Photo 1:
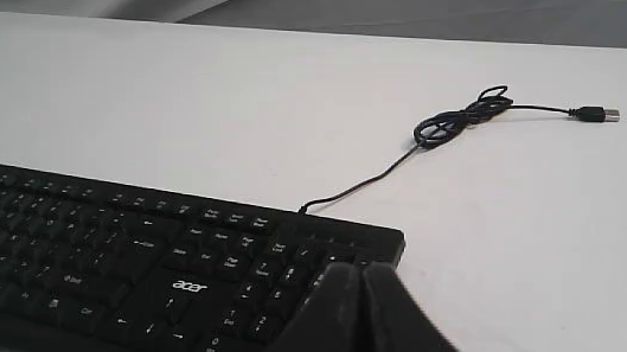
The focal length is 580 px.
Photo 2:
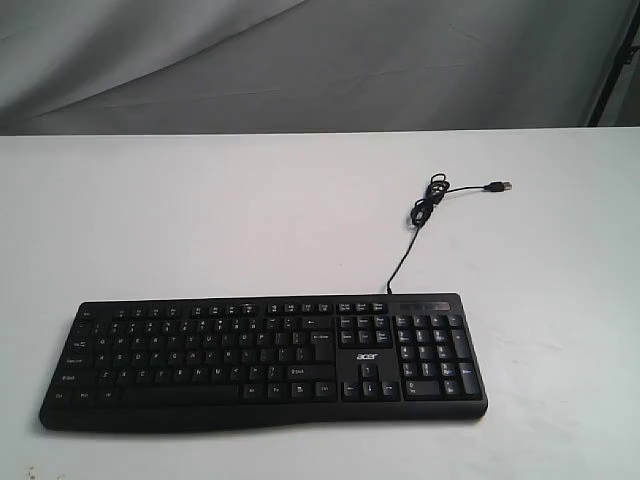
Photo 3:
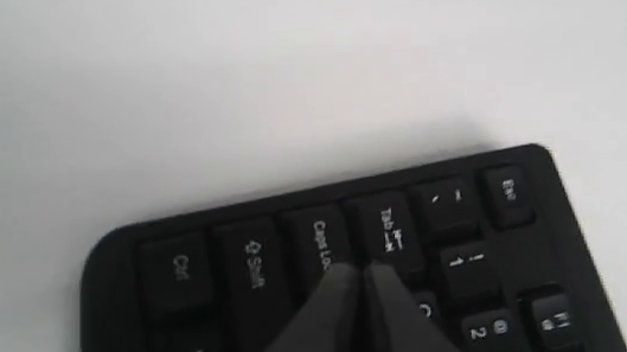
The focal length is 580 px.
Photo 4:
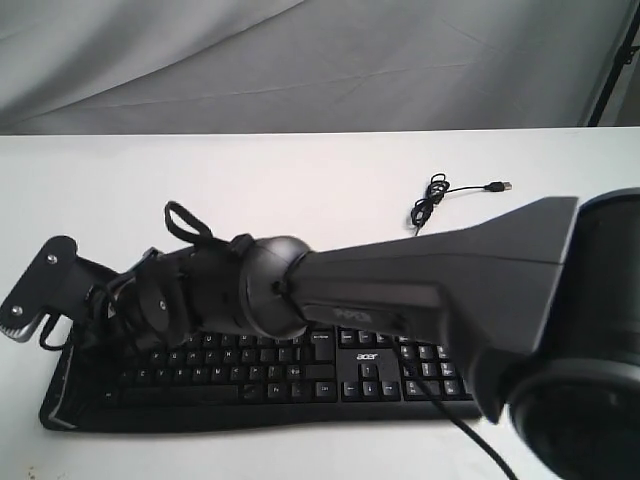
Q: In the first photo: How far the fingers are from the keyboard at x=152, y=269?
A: Looks like 28.0 centimeters.
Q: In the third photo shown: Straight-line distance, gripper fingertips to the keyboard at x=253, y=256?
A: About 4.7 centimeters.
